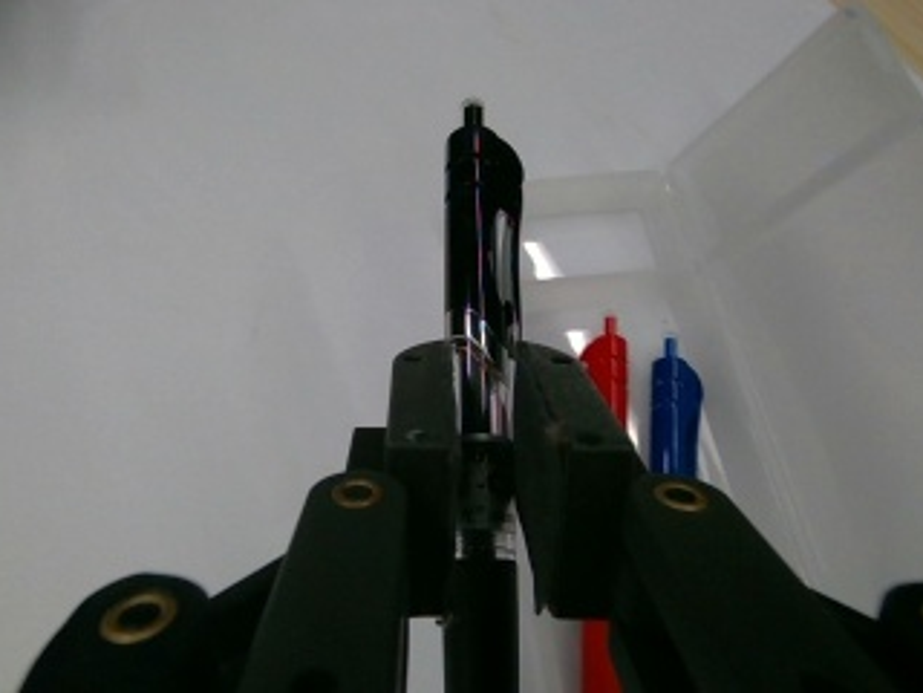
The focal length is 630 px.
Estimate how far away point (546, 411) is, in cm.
8.0
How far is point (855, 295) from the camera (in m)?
0.162
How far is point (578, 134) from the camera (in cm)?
26.1
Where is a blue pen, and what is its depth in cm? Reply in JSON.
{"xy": [676, 379], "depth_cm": 20.0}
